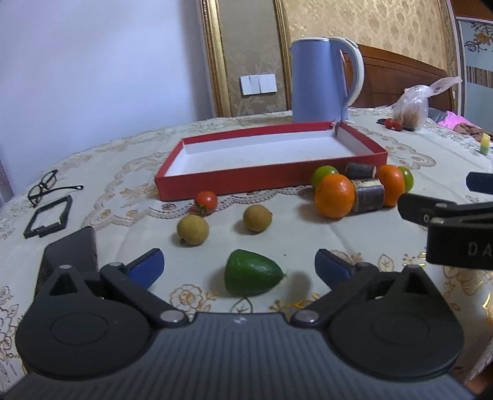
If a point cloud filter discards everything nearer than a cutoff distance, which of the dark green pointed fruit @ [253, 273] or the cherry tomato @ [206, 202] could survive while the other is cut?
The cherry tomato.
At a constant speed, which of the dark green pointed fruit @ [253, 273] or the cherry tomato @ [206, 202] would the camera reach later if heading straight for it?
The cherry tomato.
